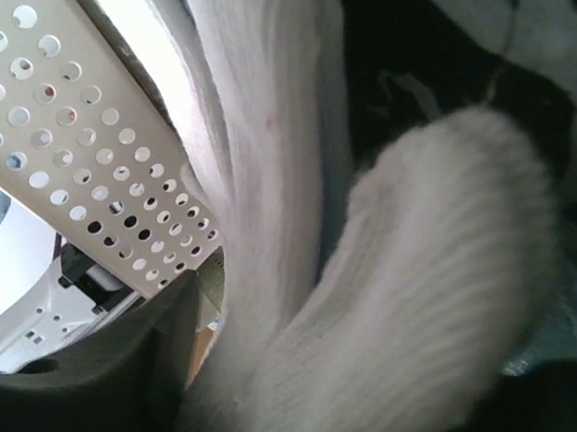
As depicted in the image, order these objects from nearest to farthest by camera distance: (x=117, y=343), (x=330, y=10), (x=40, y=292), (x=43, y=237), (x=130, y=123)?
(x=330, y=10) → (x=117, y=343) → (x=130, y=123) → (x=40, y=292) → (x=43, y=237)

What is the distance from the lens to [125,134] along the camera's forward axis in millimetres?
248

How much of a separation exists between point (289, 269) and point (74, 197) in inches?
8.02

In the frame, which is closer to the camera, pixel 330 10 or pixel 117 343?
pixel 330 10

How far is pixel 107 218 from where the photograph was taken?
265 mm

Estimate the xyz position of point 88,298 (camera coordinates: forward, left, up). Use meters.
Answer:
(0.474, 0.204, -0.084)

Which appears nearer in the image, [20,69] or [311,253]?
[311,253]

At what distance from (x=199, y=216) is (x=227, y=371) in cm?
23.8

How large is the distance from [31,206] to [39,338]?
0.30 m

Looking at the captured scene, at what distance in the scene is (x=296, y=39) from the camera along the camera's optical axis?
60 millimetres

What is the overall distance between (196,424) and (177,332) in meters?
0.02

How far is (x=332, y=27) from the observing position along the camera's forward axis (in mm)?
61

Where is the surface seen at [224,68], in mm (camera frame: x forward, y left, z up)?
(70, 10, 22)

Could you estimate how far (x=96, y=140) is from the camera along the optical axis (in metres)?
0.24

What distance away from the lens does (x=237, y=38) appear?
64 millimetres

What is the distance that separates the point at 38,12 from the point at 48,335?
0.37 meters

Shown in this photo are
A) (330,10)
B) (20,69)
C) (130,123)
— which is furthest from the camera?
(130,123)

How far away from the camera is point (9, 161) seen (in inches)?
8.31

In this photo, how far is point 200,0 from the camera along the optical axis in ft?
0.21

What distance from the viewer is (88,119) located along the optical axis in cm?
23.0

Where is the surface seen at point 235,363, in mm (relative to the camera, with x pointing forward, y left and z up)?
(81, 9, -25)

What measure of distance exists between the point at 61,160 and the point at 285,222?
0.636ft

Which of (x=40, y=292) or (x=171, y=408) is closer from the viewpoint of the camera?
(x=171, y=408)
